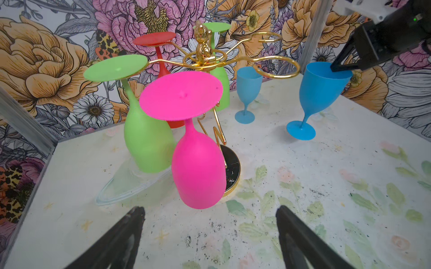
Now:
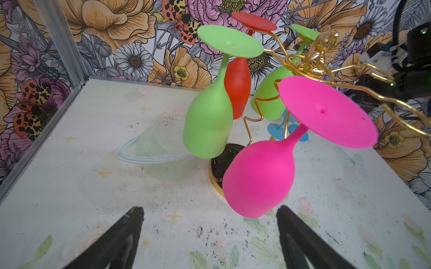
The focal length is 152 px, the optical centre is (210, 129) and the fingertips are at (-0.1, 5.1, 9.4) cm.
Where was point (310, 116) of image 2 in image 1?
[171, 106]
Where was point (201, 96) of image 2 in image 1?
[126, 120]
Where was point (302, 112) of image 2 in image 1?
[163, 106]
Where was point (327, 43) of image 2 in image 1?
[201, 35]
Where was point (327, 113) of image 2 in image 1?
[188, 95]
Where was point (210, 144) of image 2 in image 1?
[155, 157]
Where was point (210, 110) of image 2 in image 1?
[136, 129]
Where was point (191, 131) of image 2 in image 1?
[133, 153]
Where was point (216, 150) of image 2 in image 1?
[165, 160]
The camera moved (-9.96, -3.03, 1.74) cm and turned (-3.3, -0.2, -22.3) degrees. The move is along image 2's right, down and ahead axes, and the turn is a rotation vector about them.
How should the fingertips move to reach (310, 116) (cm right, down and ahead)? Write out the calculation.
Same point in image 1: (171, 106)
Lens distortion: small
Corrected for the turn = (171, 106) rotated by (3.3, 0.2, 22.3) degrees = (185, 84)
Parallax in x = 185 - 310 = -125 px
Pixels from centre = 185 - 210 = -25 px
Depth = (focal length * move right - pixels from centre * move ahead) / parallax = (152 * (-9.96) - (-25) * 1.74) / (-125) = (-1513.92 - (-43.5)) / (-125) = -1470.42 / (-125) = 11.8 cm
Right of the camera = (x - centre x) * depth / focal length = (310 - 210) * 11.8 / 152 = 7.8 cm
Down from the camera = (y - centre y) * depth / focal length = (116 - 129) * 11.8 / 152 = -1.0 cm
From the fingertips = (right, down, depth) - fingertips = (7.8, -1.0, 11.8) - (-0.1, 5.1, 9.4) = (7.9, -6.1, 2.4) cm
Between the fingers? no
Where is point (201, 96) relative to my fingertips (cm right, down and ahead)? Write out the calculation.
Same point in image 1: (126, 120)
Lens distortion: small
Corrected for the turn = (126, 120) rotated by (3.3, 0.2, 22.3) degrees = (137, 80)
Parallax in x = 137 - 201 = -64 px
Pixels from centre = 137 - 210 = -73 px
Depth = (focal length * move right - pixels from centre * move ahead) / parallax = (152 * (-9.96) - (-73) * 1.74) / (-64) = (-1513.92 - (-127.02)) / (-64) = -1386.9 / (-64) = 21.7 cm
Right of the camera ~ -1.2 cm
Down from the camera ~ -4.4 cm
From the fingertips = (right, down, depth) - fingertips = (-1.2, -4.4, 21.7) - (-0.1, 5.1, 9.4) = (-1.1, -9.5, 12.3) cm
Between the fingers? no
